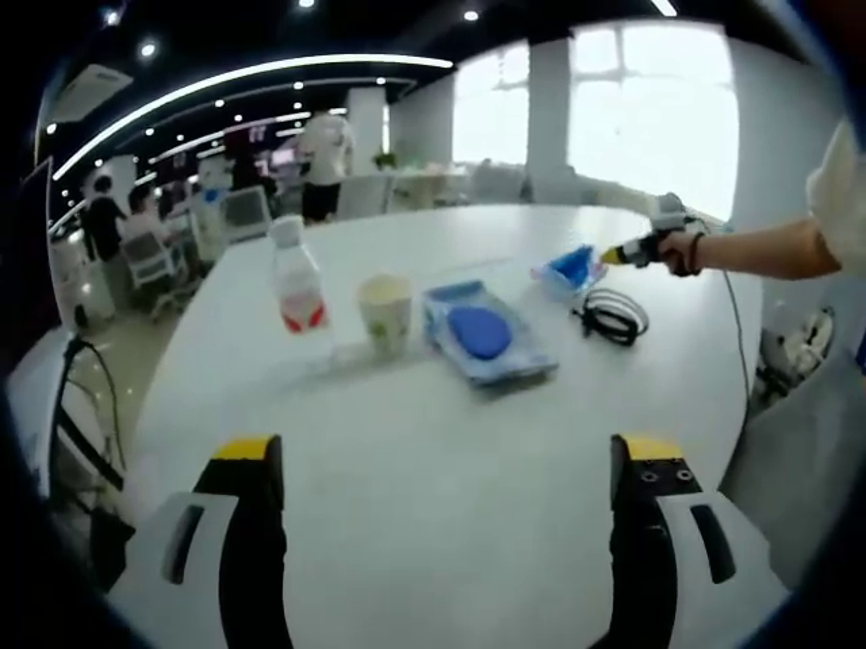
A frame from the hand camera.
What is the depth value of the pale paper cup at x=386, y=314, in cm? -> Around 29.4 cm.
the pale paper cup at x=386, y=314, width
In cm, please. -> Around 5.3 cm.
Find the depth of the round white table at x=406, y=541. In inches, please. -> Around 6.1 in.
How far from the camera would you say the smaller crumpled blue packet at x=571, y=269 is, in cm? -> Around 45.6 cm.
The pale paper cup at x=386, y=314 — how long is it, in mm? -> Around 95 mm.
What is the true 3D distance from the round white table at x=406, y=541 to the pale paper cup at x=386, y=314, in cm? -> Around 21.5 cm.
